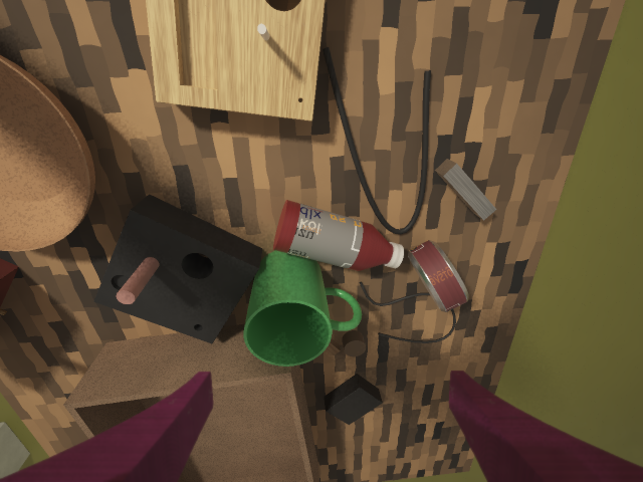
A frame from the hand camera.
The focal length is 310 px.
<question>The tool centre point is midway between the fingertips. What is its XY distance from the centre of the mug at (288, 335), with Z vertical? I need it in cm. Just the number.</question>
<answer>14.0</answer>
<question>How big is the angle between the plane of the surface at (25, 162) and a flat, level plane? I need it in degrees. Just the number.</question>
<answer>0</answer>
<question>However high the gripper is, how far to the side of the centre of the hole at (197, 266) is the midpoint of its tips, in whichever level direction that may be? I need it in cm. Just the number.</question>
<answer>14.7</answer>
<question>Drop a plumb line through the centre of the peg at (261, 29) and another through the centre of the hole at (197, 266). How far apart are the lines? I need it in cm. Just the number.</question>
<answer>23.2</answer>
